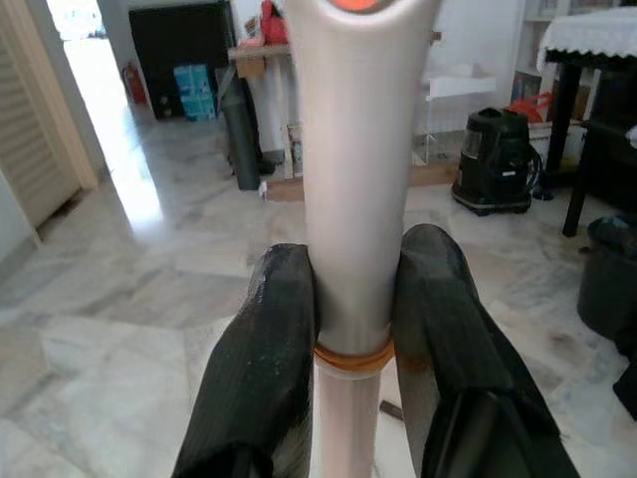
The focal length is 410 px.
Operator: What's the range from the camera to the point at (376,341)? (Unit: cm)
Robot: 9.4 cm from the camera.
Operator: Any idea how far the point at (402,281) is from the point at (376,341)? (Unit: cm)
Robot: They're about 1.6 cm apart.
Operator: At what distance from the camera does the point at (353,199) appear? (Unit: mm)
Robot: Around 73 mm.
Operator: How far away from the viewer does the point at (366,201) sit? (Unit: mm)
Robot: Estimated at 74 mm.
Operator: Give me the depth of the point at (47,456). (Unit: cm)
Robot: It's 87.0 cm away.
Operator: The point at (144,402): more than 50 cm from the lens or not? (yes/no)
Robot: yes
